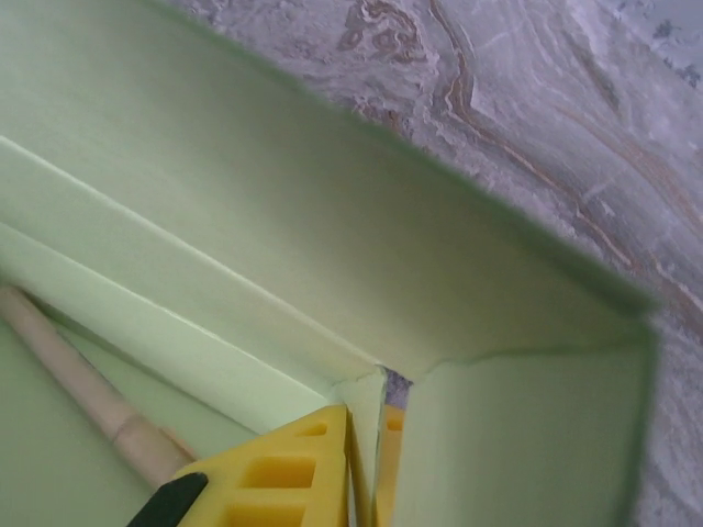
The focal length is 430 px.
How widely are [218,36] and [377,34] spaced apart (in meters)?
0.09

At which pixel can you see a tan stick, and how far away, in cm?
[77, 373], 18.9 cm

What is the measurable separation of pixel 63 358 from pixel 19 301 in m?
0.03

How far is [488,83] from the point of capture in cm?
24.1

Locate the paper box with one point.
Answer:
(275, 220)

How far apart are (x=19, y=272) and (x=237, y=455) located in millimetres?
183

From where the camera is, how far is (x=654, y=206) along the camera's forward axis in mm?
225

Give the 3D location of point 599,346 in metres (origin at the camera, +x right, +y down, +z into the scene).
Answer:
(0.117, 0.039, 0.202)

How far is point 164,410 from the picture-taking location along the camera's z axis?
189 mm

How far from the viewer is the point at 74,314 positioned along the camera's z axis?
0.642 ft

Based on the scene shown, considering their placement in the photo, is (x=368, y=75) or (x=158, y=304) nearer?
(x=158, y=304)

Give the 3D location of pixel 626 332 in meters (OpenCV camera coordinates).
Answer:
(0.132, 0.033, 0.205)

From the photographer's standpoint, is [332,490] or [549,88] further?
[549,88]

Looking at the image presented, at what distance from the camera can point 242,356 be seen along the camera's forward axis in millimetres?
187

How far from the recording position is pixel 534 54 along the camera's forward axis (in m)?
0.25

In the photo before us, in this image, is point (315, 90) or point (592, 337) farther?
point (315, 90)

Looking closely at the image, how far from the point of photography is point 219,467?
6.7cm

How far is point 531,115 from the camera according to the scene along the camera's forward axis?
23.7 cm

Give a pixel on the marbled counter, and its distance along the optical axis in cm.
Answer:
(527, 99), 24.0 cm

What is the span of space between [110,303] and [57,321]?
0.03 meters
